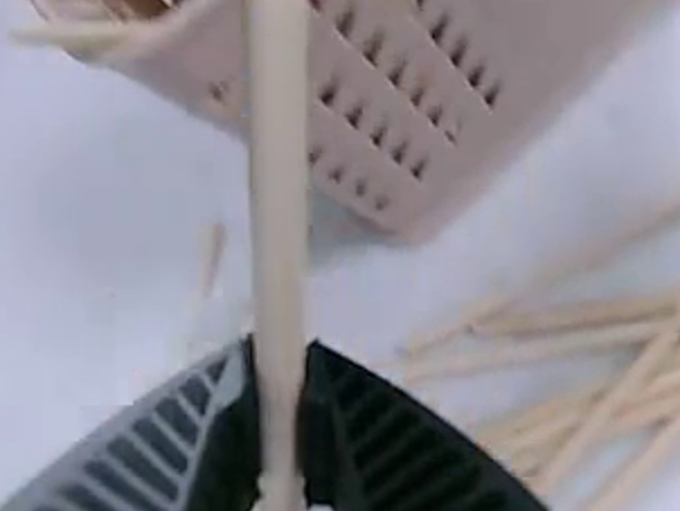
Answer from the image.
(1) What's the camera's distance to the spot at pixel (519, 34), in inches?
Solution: about 11.7 in
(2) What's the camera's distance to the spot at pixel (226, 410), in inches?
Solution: about 4.7 in
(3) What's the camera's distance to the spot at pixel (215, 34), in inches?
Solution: about 8.8 in
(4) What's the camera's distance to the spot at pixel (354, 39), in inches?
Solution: about 10.0 in
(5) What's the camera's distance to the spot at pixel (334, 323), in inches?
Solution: about 14.0 in
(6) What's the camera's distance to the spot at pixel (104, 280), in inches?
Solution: about 16.3 in
